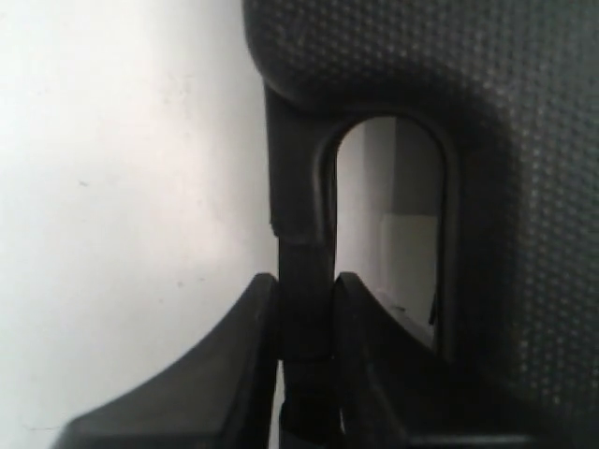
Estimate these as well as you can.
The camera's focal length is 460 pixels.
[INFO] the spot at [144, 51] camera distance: 5.7 inches
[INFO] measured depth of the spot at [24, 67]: 6.0 inches
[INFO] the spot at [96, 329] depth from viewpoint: 6.6 inches
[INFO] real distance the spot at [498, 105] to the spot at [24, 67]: 5.8 inches
